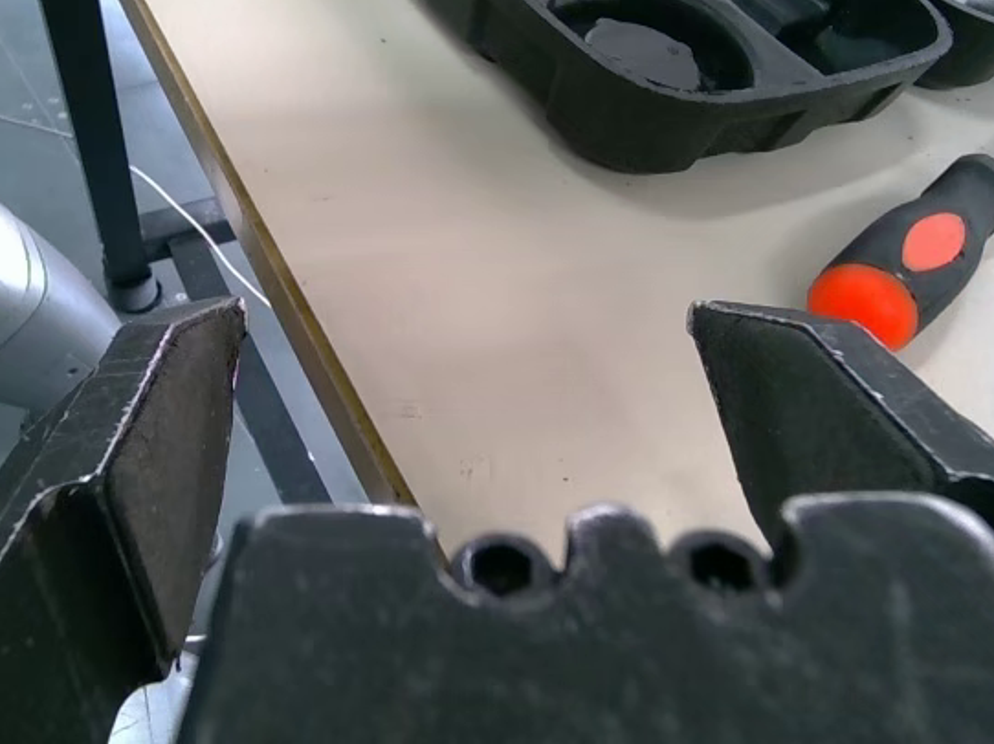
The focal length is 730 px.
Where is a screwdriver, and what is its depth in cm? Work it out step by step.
Position in the image: (901, 272)
Edge pixels: (895, 209), (968, 282)
Apparent span = sqrt((968 - 895)^2 + (282 - 209)^2) = 103 px
Real span: about 2.3 cm
Depth = focal length * real span / apparent span = 730 * 2.3 / 103 = 16.3 cm
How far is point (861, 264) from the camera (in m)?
0.160
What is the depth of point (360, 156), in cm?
17.7
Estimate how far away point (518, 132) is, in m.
0.193
